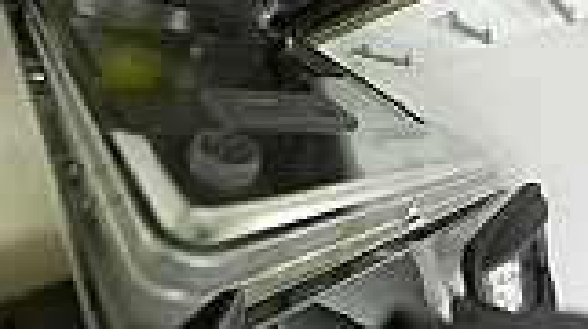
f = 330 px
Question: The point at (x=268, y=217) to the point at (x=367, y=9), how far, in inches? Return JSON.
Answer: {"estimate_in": 25.6}

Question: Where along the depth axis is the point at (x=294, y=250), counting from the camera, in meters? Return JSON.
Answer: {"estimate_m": 0.237}

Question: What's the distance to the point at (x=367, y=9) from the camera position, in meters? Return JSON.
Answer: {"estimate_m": 0.721}

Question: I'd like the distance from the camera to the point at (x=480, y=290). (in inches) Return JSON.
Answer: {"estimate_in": 22.4}

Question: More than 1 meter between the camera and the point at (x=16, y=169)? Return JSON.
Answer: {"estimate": false}

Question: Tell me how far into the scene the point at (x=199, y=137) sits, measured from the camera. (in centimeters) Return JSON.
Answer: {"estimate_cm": 22.8}

